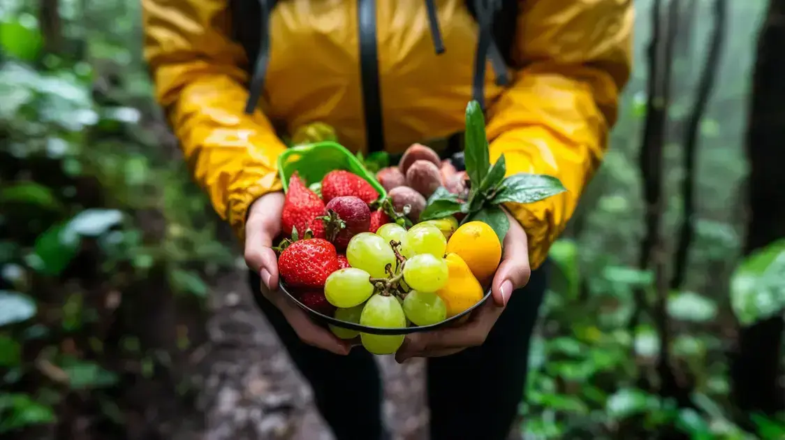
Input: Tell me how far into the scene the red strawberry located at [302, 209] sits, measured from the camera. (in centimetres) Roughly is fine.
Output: Along the camera's viewing axis, the red strawberry located at [302, 209] is 48 centimeters out.
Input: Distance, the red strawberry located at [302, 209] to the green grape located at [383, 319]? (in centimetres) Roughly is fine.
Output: A straight line from the red strawberry located at [302, 209] to the green grape located at [383, 319] would be 12 centimeters long.
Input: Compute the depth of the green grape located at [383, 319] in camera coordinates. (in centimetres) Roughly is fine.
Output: Along the camera's viewing axis, the green grape located at [383, 319] is 40 centimeters out.
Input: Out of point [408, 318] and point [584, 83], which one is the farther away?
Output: When point [408, 318] and point [584, 83] are compared by camera distance, the farther is point [584, 83].
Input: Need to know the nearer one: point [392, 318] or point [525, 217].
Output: Of point [392, 318] and point [525, 217], the camera is closer to point [392, 318].
